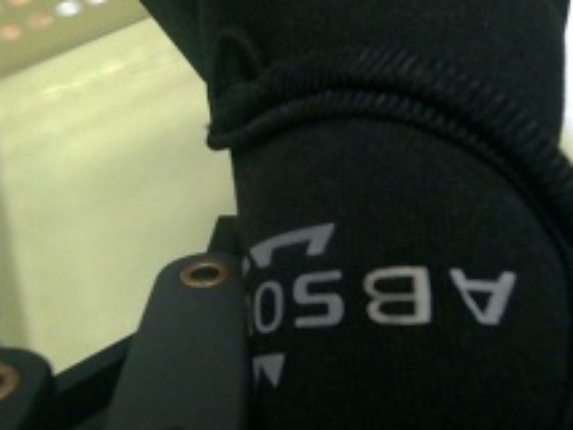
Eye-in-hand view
Between the point at (262,353) and the black glove near (404,149), the distance is 29 millimetres.
Measured from the camera, the black glove near (404,149) is 63 millimetres away.
In this image, the depth of the point at (340,227) is roughly 64 millimetres.
The depth gap between the point at (321,149) and the farther point at (103,251) is 181 millimetres.
The camera is separated from the point at (431,417) by 59 millimetres.
The scene depth at the point at (318,380) is 63 millimetres.
The Euclidean distance from the point at (340,227) to the point at (321,149) measures 9 millimetres.
The z-distance from the camera to the point at (262,353) is 69 millimetres.
